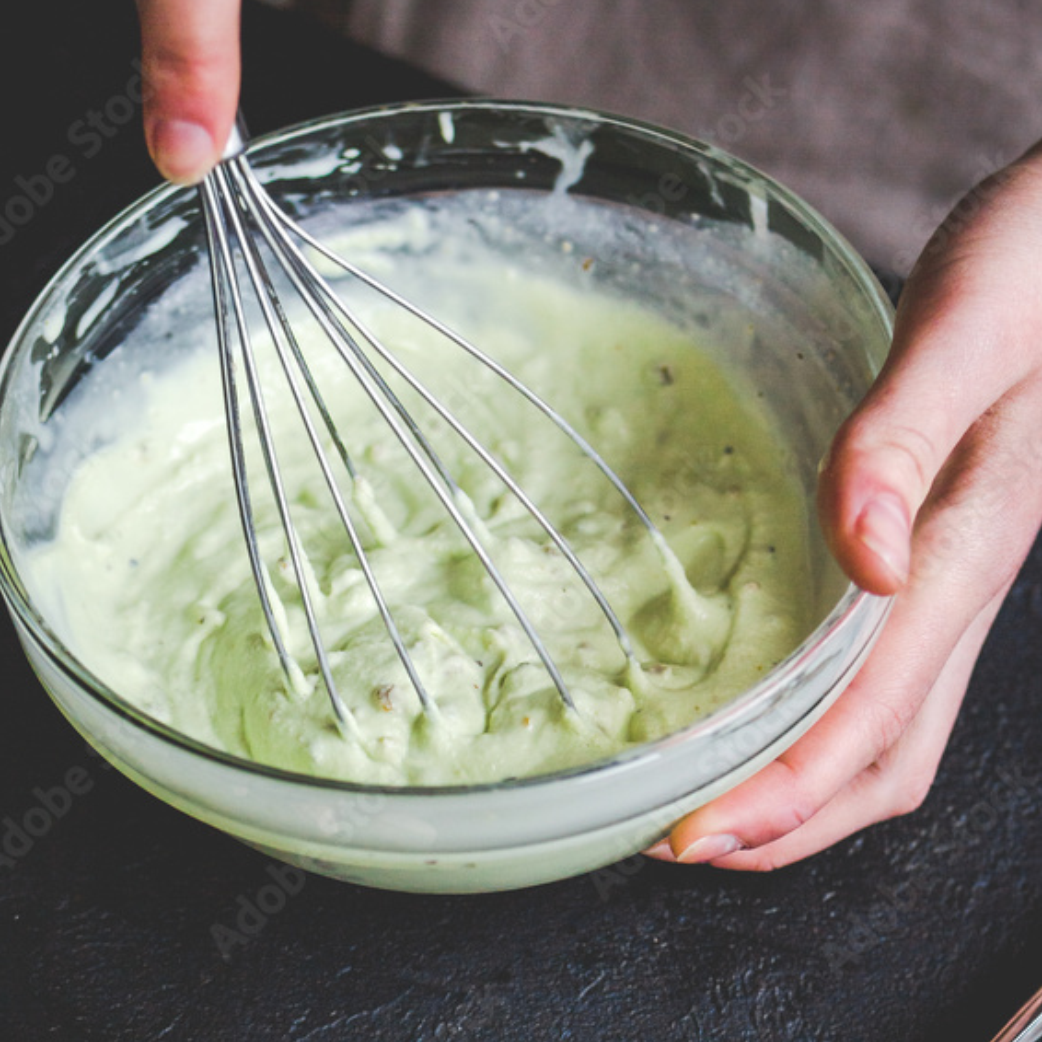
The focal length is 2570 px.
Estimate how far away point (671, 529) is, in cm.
50.8
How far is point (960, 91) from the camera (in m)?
0.556
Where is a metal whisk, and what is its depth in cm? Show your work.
Position in the image: (367, 359)
Edges: (207, 177), (571, 707)
Span in the image = √((571 - 207)² + (707 - 177)²) = 643 px
Physical span ≈ 11.5 cm
Distance from the camera = focal length × physical span / span in the image = 2570 × 11.5 / 643 = 46.0 cm
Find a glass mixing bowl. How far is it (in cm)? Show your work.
Position in the image: (685, 269)
Edges: (81, 726), (833, 232)
Span in the image = √((833 - 81)² + (726 - 232)²) = 900 px
Physical span ≈ 17.7 cm
Distance from the camera = focal length × physical span / span in the image = 2570 × 17.7 / 900 = 50.5 cm
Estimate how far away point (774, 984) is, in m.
0.493
